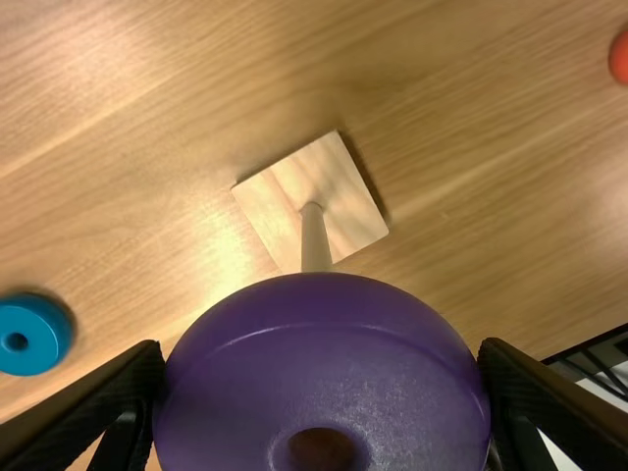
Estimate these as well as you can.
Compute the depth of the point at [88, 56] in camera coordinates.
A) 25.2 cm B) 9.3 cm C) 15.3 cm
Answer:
A)
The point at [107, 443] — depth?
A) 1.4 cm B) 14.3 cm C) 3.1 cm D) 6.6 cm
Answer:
D)
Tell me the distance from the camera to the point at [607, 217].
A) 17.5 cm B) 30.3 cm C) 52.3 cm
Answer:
B)
